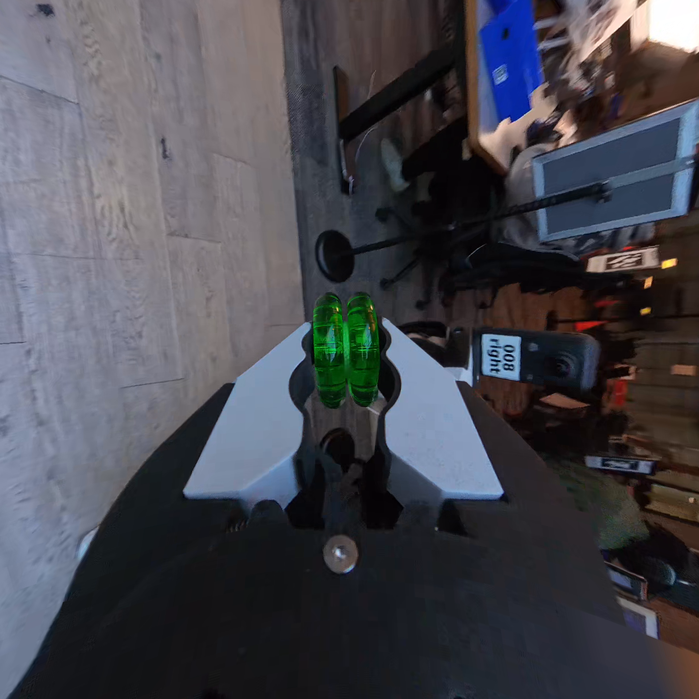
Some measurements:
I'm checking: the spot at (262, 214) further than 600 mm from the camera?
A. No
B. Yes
B
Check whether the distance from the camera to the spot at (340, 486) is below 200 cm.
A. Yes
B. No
A
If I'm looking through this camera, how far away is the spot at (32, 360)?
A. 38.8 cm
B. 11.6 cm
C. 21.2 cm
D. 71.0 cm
D
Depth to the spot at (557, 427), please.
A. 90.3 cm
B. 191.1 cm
B
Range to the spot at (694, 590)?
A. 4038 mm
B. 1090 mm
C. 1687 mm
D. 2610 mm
B
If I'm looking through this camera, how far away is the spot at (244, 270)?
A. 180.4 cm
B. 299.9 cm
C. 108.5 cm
C
